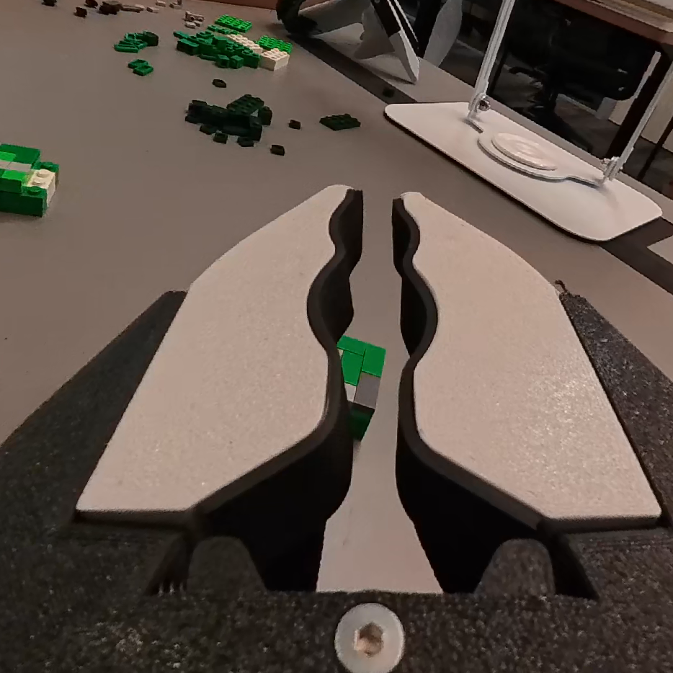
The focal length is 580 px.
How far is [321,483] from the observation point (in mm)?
75

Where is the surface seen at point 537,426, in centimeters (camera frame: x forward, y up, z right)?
(7.4, -1.0, 2.6)

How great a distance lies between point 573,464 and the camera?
7.0cm

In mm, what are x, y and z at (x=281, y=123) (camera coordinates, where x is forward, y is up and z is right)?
(410, 161, -39)

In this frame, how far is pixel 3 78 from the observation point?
13.70 inches

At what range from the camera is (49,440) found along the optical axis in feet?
0.250

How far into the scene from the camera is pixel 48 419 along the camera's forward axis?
79 millimetres

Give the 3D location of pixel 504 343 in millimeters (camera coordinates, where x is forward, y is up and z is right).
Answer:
(85, 0, 25)

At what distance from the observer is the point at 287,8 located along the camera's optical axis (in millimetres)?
575

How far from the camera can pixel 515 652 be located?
5.3 centimetres

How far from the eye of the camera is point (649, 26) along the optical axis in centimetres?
136.5

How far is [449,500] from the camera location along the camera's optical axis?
73mm
